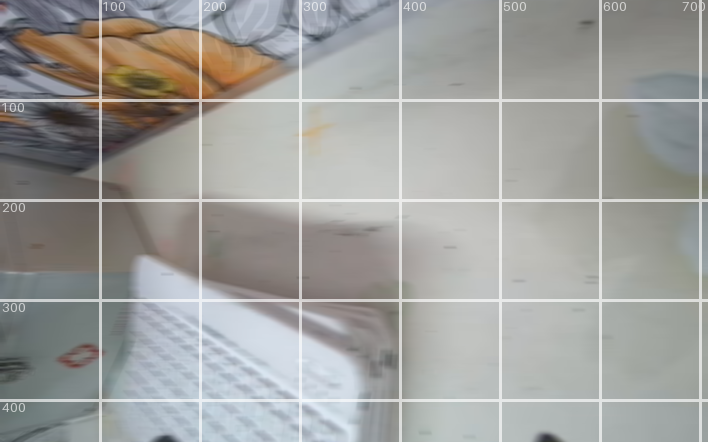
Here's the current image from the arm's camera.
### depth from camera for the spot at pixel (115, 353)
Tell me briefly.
Looks like 16.7 inches.

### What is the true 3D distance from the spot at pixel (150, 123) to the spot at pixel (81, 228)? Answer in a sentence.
That's roughly 5.9 inches.

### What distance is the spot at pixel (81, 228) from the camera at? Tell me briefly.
Depth: 14.7 inches.

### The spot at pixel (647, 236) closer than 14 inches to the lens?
Yes

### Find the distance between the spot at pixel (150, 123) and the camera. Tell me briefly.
Somewhere near 17.9 inches.

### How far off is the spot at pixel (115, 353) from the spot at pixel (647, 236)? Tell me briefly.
Best guess: 20.5 inches.

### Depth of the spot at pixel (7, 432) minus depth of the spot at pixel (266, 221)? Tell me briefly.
About 3.5 inches further away.

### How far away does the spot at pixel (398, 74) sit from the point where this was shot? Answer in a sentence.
It's 9.4 inches away.

